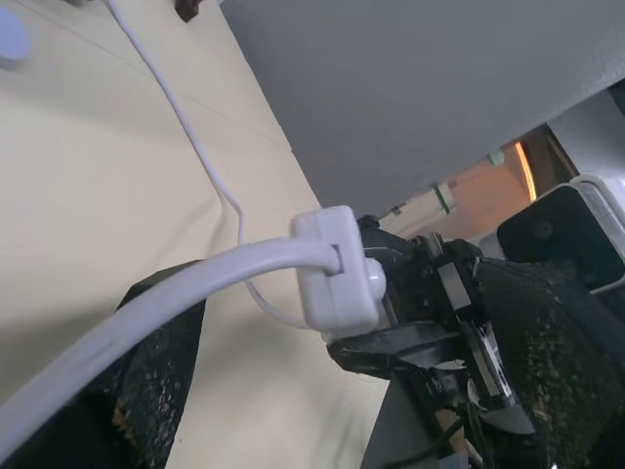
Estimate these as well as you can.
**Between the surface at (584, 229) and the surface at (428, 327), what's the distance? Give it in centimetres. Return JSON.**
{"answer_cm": 7.1}

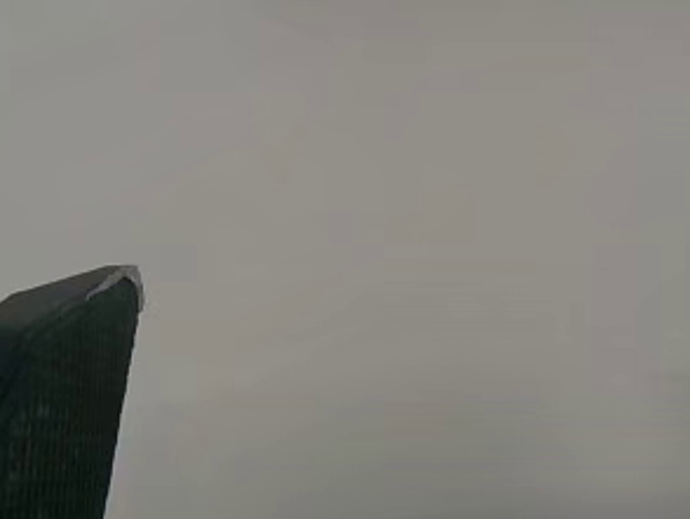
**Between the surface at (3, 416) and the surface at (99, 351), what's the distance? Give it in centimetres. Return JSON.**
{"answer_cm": 2.3}

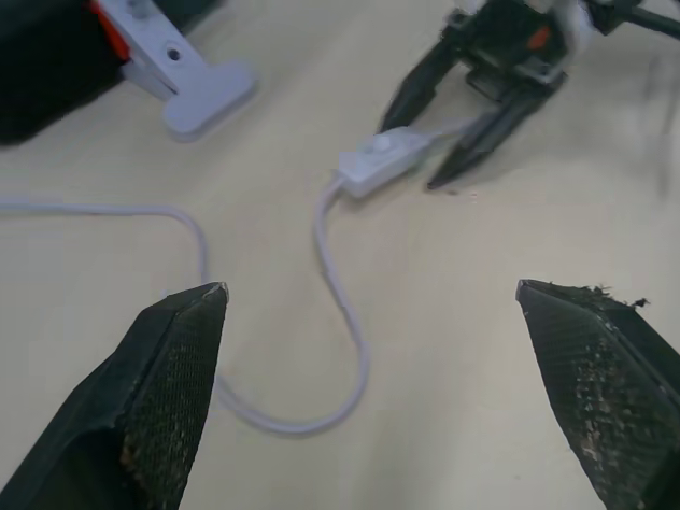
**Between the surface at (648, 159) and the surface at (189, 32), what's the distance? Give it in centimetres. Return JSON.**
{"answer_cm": 35.8}

